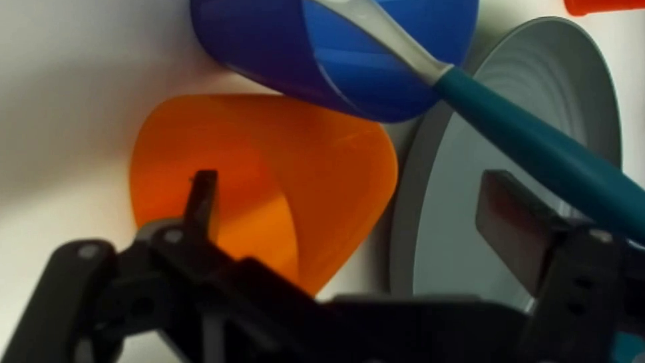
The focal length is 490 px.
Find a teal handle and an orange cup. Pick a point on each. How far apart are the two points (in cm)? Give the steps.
Teal handle: at (580, 177), depth ≈ 12.8 cm
Orange cup: at (302, 158), depth ≈ 14.2 cm
Offset in the image plane ≈ 7.2 cm
Depth offset = 14.2 − 12.8 = 1.4 cm
Total distance = √(offset in the image plane² + depth offset²) = √(7.2² + 1.4²) = 7.3 cm
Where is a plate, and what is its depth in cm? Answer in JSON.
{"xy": [542, 67], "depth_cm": 31.9}
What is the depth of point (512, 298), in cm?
35.5
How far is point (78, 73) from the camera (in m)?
0.165
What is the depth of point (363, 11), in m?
0.156
